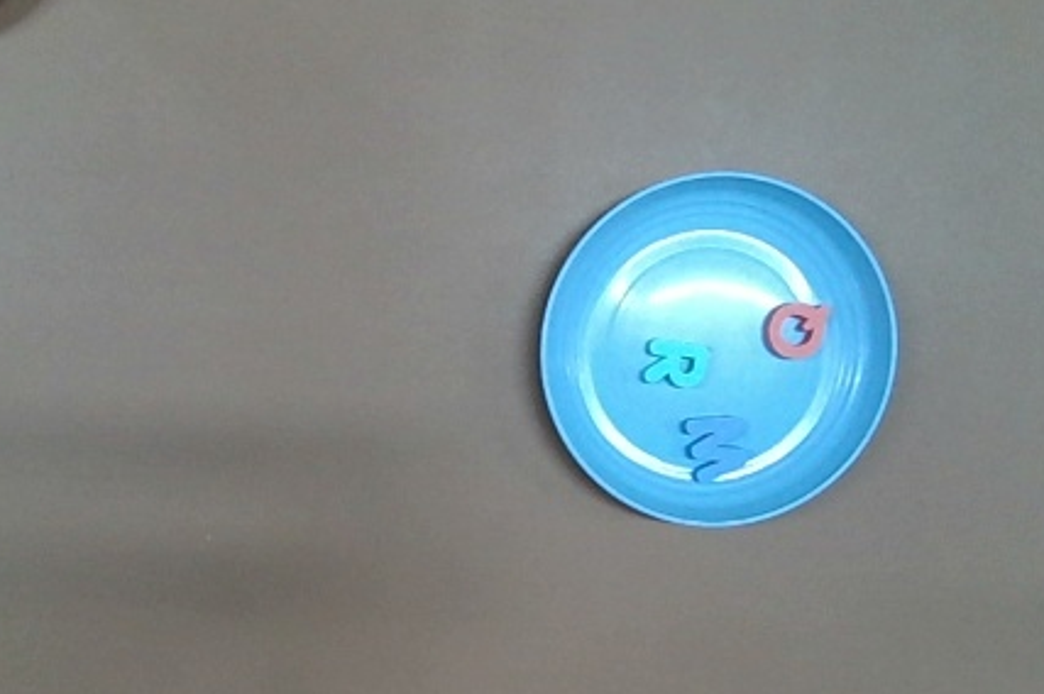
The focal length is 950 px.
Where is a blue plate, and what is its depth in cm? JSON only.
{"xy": [720, 326], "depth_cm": 54.2}
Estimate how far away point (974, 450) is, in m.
0.550
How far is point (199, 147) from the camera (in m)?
0.546
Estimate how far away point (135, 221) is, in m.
0.552
